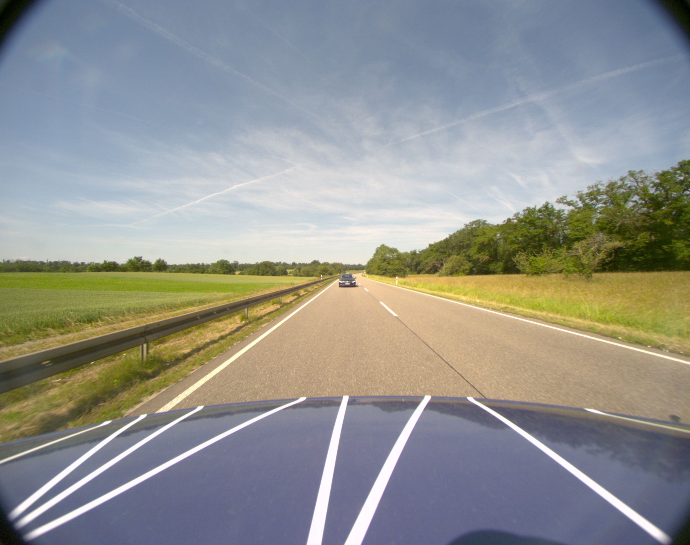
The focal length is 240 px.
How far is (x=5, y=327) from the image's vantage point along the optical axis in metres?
11.0

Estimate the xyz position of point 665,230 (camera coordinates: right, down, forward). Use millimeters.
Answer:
(50780, -7121, 38540)

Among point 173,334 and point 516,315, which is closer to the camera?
point 173,334

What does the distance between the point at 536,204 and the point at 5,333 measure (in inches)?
3546

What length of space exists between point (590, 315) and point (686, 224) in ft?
164

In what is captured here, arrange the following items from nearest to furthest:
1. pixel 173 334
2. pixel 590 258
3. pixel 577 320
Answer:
pixel 173 334, pixel 577 320, pixel 590 258

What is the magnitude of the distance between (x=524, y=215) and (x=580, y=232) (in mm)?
15009

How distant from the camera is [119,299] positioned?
24.7m

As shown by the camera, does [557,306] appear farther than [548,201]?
No

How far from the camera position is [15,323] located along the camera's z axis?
458 inches

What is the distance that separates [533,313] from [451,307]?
10.4ft

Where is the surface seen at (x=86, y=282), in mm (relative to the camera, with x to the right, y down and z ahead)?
(-59828, 1653, 55850)

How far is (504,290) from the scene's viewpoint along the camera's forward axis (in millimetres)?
15044

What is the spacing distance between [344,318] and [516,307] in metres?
8.53

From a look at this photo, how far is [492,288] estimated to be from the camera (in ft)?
58.3

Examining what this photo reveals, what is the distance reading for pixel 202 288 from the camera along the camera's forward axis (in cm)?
4750

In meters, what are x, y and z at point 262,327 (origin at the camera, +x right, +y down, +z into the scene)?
(-2.63, 1.65, 7.61)

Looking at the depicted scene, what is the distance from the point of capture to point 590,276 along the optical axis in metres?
18.9

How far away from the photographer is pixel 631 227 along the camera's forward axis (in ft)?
139

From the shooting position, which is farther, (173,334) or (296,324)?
(296,324)

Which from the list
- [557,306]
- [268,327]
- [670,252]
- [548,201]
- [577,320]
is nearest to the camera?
[268,327]

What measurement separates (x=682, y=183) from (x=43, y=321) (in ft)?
233

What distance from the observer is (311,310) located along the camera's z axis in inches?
421
